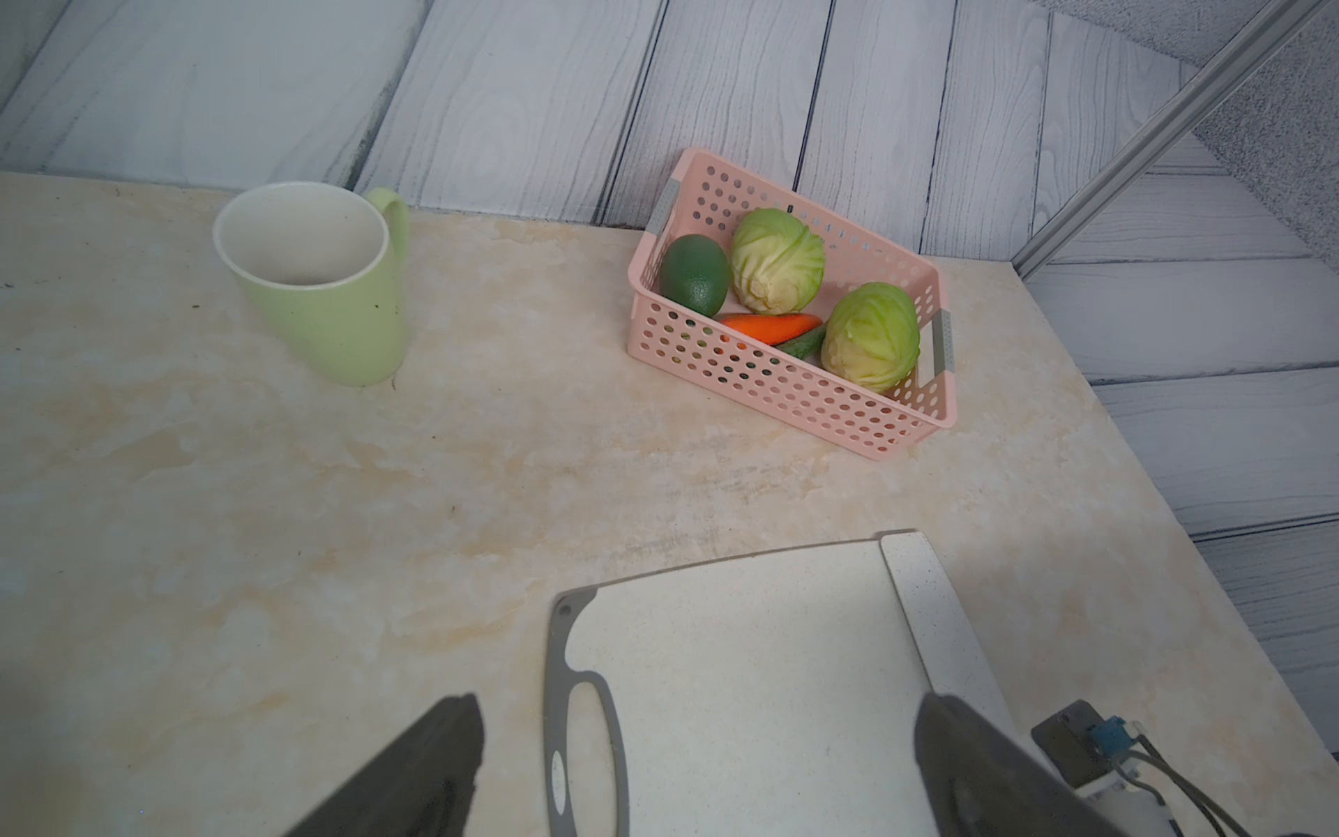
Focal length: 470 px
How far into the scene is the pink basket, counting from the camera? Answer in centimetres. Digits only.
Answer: 38
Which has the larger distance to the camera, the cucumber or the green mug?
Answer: cucumber
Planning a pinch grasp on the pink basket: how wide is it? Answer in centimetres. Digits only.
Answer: 21
